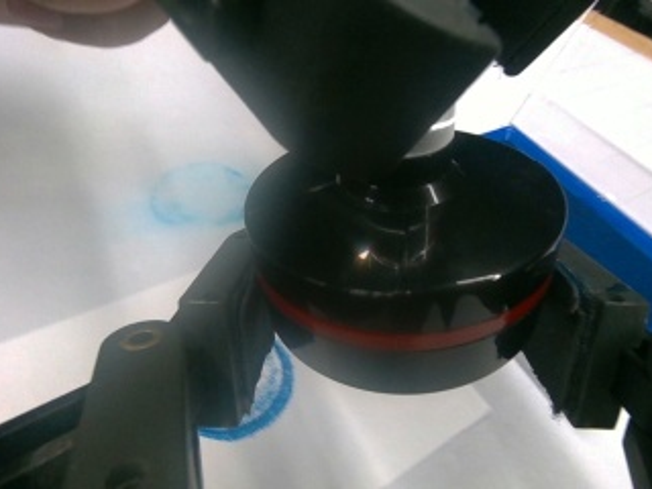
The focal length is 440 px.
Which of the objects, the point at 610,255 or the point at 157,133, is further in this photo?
the point at 157,133

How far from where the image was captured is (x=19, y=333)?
163mm

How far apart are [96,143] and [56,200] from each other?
0.141 ft

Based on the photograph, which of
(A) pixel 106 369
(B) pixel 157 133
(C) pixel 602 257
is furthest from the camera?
(B) pixel 157 133

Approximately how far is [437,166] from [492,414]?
0.114 meters

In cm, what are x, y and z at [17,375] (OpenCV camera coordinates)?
(-10.2, 4.4, 15.3)

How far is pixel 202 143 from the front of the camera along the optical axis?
0.240 meters

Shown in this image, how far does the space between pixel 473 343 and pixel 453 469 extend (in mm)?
89

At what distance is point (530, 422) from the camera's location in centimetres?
15.1

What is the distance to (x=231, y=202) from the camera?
0.697ft

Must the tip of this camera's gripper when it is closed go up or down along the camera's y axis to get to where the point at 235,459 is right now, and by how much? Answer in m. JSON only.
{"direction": "down", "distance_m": 0.058}

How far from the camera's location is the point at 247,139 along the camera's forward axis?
246mm

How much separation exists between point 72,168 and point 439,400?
199mm

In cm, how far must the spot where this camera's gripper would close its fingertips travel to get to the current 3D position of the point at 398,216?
3.9

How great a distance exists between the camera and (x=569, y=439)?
0.147m

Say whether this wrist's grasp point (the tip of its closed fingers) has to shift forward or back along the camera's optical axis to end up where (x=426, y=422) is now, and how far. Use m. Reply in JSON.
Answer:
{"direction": "forward", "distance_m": 0.037}

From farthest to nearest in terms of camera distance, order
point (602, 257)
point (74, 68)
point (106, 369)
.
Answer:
1. point (74, 68)
2. point (602, 257)
3. point (106, 369)

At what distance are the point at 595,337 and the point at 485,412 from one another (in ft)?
0.314

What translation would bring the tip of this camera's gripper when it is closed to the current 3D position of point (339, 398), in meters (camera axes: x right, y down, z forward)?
(-0.012, 0.045, 0.042)

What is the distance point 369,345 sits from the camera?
0.072 m

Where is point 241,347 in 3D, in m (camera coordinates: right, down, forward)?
(-0.014, 0.018, 0.076)

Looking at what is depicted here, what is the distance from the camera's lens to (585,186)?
21.2cm

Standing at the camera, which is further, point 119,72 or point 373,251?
point 119,72

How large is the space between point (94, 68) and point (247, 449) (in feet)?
0.828

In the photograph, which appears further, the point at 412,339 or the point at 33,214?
the point at 33,214

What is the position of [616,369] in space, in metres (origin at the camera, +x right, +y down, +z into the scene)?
(0.048, 0.021, 0.070)

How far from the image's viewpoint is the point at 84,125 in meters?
0.243
